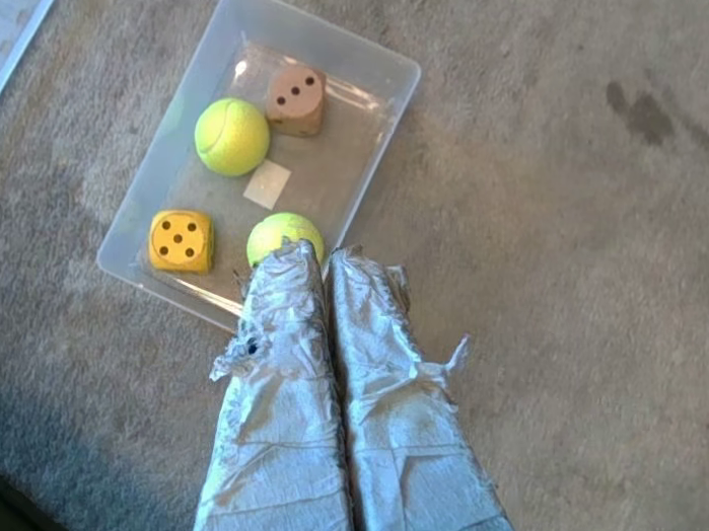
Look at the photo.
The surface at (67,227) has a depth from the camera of 58.0 cm.
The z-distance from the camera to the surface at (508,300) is 62.0 cm.
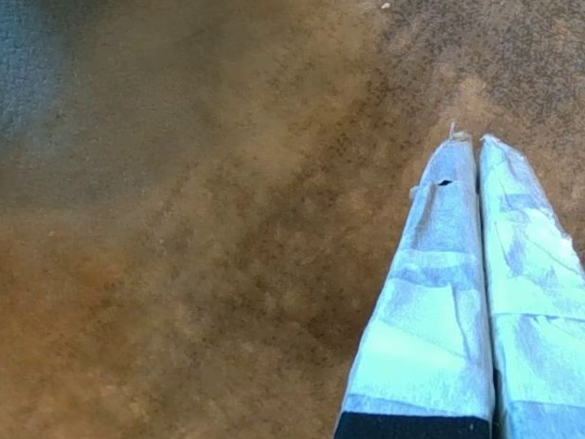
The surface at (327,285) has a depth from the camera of 54.9 cm.
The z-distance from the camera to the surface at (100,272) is 58.7 cm.
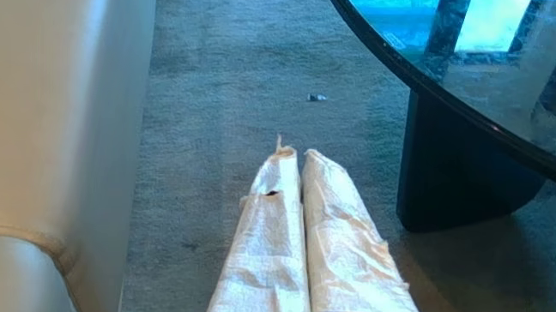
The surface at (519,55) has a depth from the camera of 53.2 cm.
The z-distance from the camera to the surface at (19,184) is 40.7 cm.
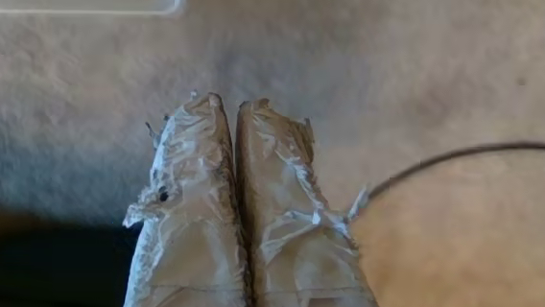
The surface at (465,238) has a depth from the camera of 71.8 cm.
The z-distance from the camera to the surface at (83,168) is 56.5 cm.
